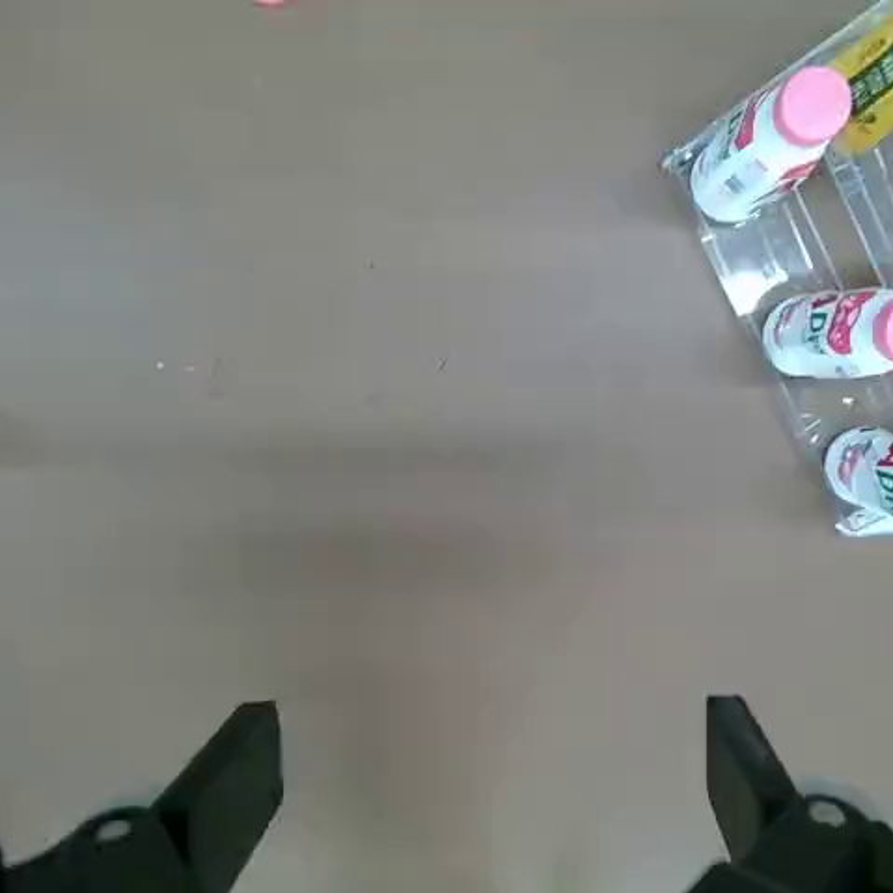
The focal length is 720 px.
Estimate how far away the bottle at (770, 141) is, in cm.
45.5
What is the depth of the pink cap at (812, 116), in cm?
36.9
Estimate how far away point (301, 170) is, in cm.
59.0
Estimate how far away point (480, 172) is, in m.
0.59
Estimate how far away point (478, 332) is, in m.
0.61
